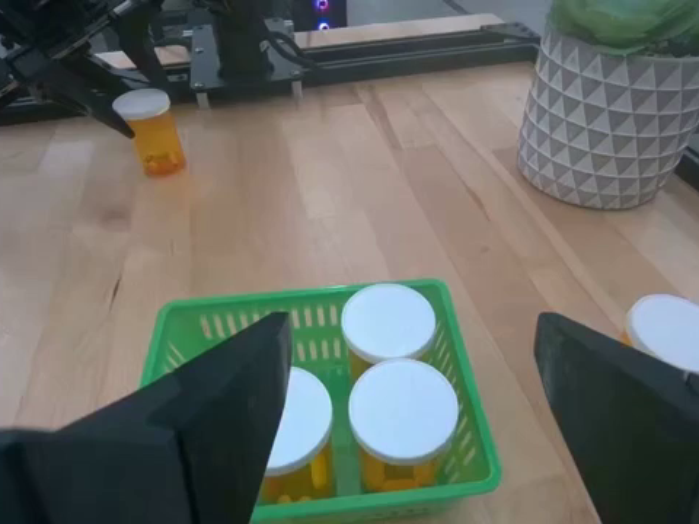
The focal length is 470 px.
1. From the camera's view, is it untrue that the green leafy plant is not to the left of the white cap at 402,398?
No.
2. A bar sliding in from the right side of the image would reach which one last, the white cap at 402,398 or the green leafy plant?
The white cap.
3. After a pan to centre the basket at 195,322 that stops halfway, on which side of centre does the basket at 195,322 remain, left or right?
Left.
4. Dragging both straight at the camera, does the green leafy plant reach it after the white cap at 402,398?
Yes.
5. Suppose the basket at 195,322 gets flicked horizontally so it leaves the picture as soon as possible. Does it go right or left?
Left.
